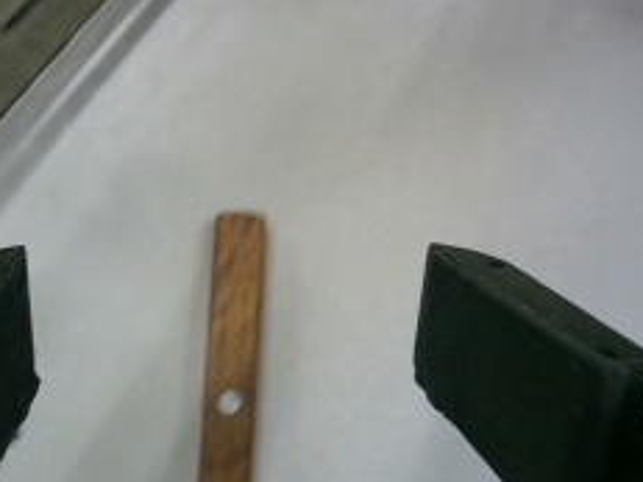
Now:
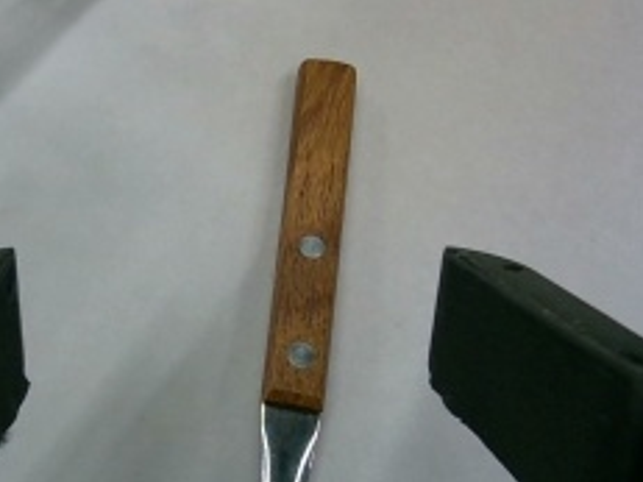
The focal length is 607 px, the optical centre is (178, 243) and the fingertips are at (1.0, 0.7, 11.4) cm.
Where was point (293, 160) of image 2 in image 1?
[212, 315]
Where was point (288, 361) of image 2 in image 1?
out of view
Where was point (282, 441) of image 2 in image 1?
out of view
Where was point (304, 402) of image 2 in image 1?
out of view
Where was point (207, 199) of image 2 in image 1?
[141, 354]
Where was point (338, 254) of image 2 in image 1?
[254, 403]
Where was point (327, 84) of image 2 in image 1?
[238, 238]
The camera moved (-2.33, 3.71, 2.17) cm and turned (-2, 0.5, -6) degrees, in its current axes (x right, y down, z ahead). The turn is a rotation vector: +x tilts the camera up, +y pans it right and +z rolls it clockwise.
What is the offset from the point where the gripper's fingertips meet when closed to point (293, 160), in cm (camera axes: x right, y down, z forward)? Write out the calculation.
In image 1: (212, 315)
Lens distortion: small
With the camera's turn undone = (212, 315) rotated by (2, -0.5, 6) degrees = (200, 296)
Parallax in y = 296 − 160 = 136 px
Pixels from centre = 296 − 243 = 53 px
Depth = (focal length × move down − pixels from centre × move ahead) / parallax = (607 × 3.71 − 53 × 2.17) / 136 = (2251.97 − 115.01) / 136 = 2136.96 / 136 = 15.7 cm
Right of the camera = (x − centre x) × depth / focal length = (293 − 178) × 15.7 / 607 = 3.0 cm
Down from the camera = (y − centre y) × depth / focal length = (160 − 243) × 15.7 / 607 = -2.1 cm
Offset = (right, down, depth) − fingertips = (3.0, -2.1, 15.7) − (1.0, 0.7, 11.4) = (2.0, -2.8, 4.3) cm
Between the fingers? no
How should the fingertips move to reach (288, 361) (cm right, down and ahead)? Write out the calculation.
In image 1: out of view, so can't triangulate
Estimated depth ≈ 13.0 cm
Right of the camera = (x − centre x) × depth / focal length = (288 − 178) × 13.0 / 607 = 2.4 cm
Down from the camera = (y − centre y) × depth / focal length = (361 − 243) × 13.0 / 607 = 2.5 cm
Offset = (right, down, depth) − fingertips = (2.4, 2.5, 13.0) − (1.0, 0.7, 11.4) = (1.4, 1.8, 1.6) cm
Between the fingers? no
